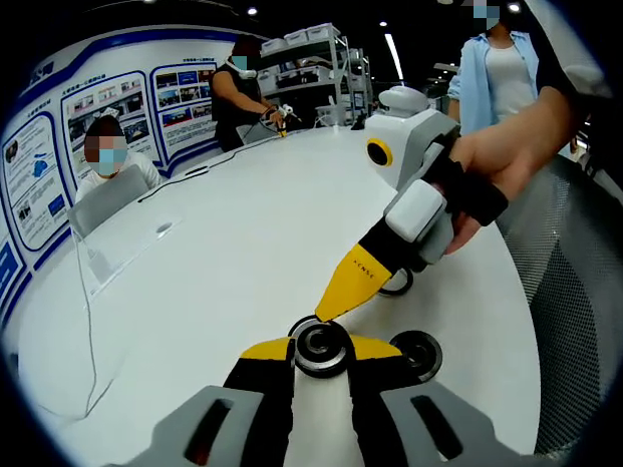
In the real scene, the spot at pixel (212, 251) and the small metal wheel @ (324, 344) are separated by 0.219 m, point to point.
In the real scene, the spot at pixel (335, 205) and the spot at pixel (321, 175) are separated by 0.167 m, point to point.
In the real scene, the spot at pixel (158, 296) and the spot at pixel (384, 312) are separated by 0.263 m, point to point.
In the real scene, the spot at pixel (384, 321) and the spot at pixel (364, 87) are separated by 3.694 m, point to point.
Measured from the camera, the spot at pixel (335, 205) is 0.344 m away.
